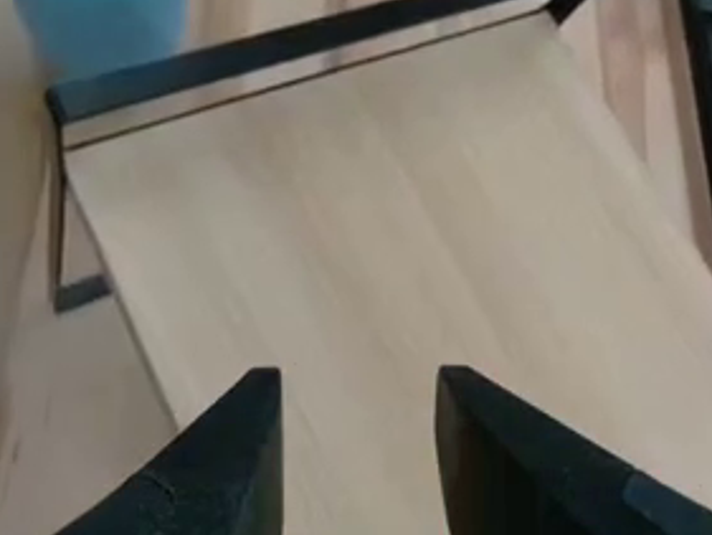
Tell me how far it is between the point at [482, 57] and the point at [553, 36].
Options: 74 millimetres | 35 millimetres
35 millimetres
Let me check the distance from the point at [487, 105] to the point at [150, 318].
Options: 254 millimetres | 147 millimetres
147 millimetres
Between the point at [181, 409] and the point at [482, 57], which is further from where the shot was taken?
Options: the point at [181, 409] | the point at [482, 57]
the point at [482, 57]
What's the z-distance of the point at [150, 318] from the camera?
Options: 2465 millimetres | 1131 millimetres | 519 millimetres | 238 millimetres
238 millimetres
